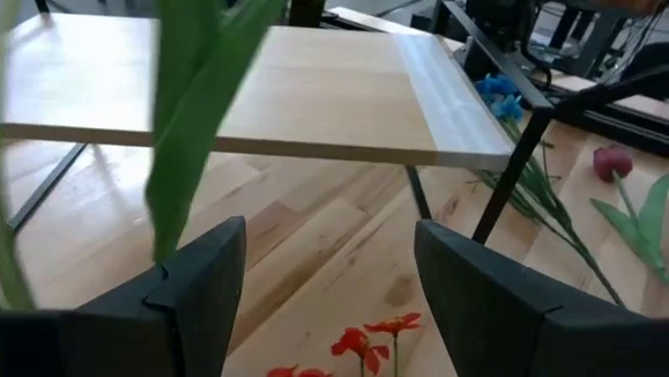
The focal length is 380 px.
As a shutter curtain closes across the frame starting from the right, which is hidden last, the broad green leaf at (x=652, y=212) or the orange bloom at (x=354, y=342)?
the orange bloom

Taking error as where the robot ended minus where it should be, in image x increasing rightward: if it should be at the orange bloom at (x=354, y=342) but ended at the broad green leaf at (x=652, y=212), is the error positive or negative?
positive

